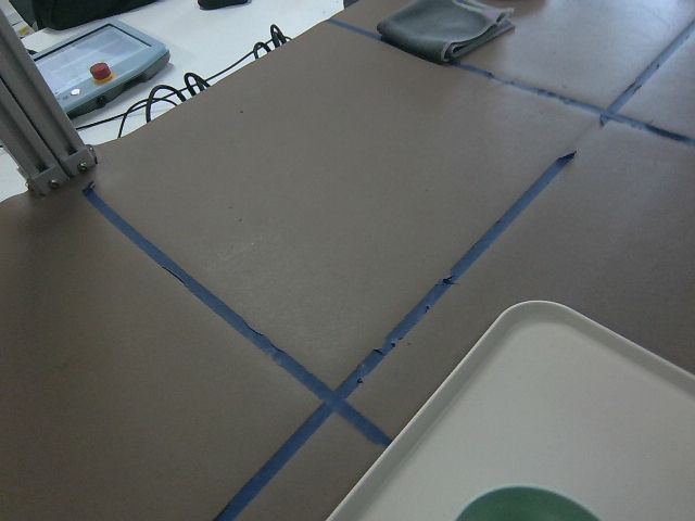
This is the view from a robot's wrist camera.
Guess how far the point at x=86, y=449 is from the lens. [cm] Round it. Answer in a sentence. Its depth is about 35cm.
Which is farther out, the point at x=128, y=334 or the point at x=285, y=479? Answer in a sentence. I'd go with the point at x=128, y=334.
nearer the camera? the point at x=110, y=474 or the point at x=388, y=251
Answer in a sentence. It looks like the point at x=110, y=474 is nearer.
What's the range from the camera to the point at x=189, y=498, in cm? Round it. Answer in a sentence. It's roughly 32cm from the lens.
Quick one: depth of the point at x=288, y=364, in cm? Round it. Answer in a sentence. I'd estimate 37cm.
